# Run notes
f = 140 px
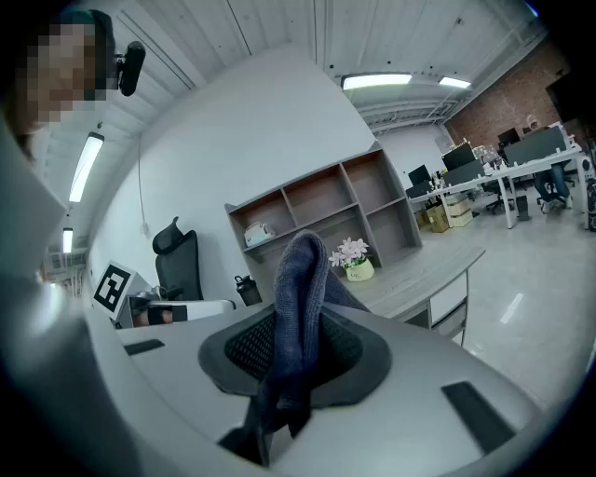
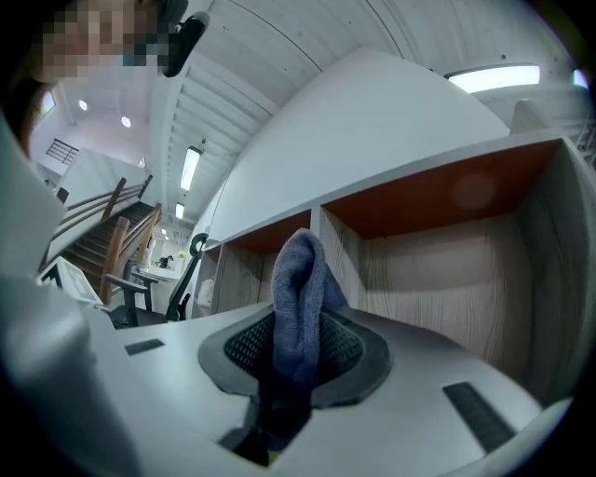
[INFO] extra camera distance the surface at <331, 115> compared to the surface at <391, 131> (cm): 19.5
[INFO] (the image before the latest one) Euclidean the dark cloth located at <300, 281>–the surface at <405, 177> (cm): 427.6
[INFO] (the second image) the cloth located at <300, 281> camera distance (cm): 9.2
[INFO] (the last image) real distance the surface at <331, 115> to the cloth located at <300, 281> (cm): 60.2
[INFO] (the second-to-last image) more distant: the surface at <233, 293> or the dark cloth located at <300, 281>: surface at <233, 293>
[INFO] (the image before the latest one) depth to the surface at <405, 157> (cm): 295.1
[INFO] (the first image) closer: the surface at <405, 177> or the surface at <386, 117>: surface at <386, 117>
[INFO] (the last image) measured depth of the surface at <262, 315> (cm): 7.6
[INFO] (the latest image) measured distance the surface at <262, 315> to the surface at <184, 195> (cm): 375.7
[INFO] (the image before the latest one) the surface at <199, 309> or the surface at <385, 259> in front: surface at <199, 309>
